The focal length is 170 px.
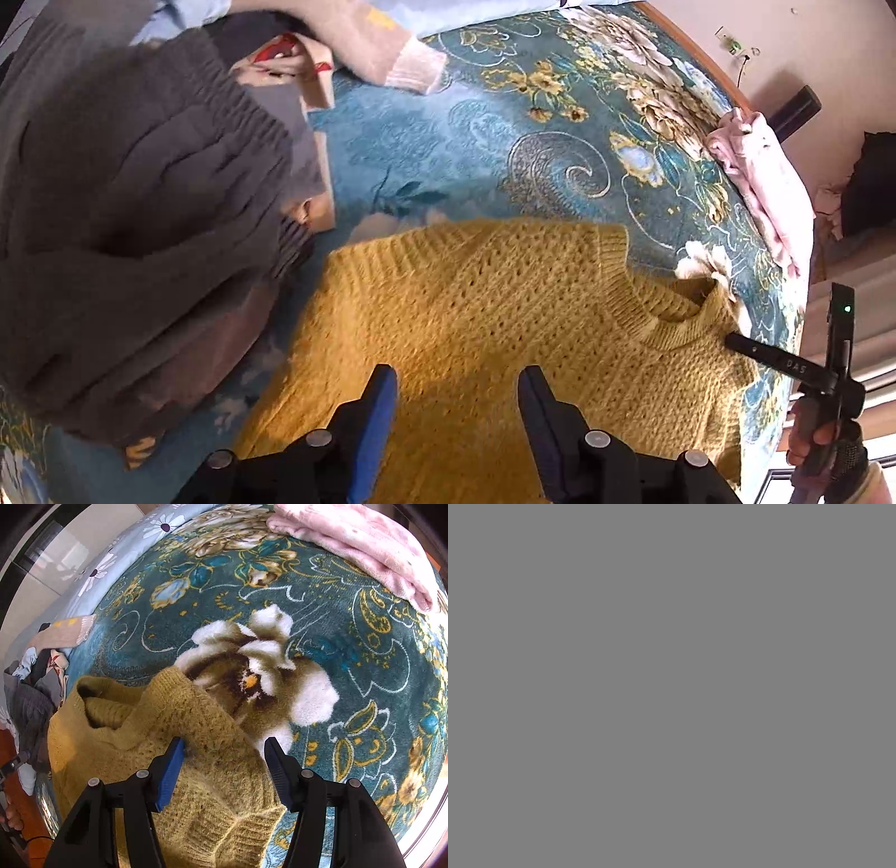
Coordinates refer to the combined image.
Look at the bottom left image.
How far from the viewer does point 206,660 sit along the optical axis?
0.17 metres

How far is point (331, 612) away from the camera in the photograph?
0.450 ft

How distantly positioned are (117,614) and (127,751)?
0.29 m

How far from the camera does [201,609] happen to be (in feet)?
0.63

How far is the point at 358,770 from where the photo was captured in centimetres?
10.3

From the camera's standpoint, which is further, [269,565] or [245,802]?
[269,565]

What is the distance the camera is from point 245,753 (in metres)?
0.12

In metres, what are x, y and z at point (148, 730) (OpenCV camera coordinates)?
(-0.063, 0.028, 0.132)

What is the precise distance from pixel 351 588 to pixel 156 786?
260 mm

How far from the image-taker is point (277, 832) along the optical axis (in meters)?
0.11

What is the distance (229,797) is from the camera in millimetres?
114

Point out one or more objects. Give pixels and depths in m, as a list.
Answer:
- cuff [237,832]: 0.113 m

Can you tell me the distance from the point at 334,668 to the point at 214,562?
0.23 m

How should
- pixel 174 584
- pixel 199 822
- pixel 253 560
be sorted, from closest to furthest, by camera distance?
pixel 199 822 < pixel 253 560 < pixel 174 584

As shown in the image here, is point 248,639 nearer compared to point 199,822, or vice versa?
point 199,822

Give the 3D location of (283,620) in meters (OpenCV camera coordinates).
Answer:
(0.061, -0.077, 0.155)

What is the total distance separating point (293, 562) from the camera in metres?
0.16

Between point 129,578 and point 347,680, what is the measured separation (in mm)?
489
